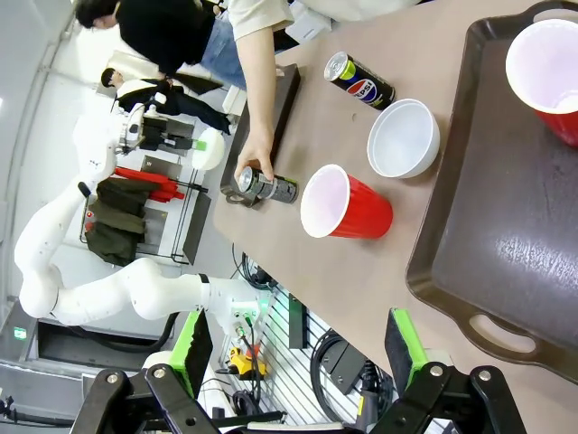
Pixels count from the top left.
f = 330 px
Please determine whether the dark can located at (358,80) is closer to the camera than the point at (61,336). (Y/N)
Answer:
Y
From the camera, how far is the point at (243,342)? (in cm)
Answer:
Looks like 98.7 centimetres.
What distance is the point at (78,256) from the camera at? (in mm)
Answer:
The camera is 3770 millimetres from the point at (78,256).
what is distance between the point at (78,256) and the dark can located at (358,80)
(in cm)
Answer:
About 449.6 centimetres.
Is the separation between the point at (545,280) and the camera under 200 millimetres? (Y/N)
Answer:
N
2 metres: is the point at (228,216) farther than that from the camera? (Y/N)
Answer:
N
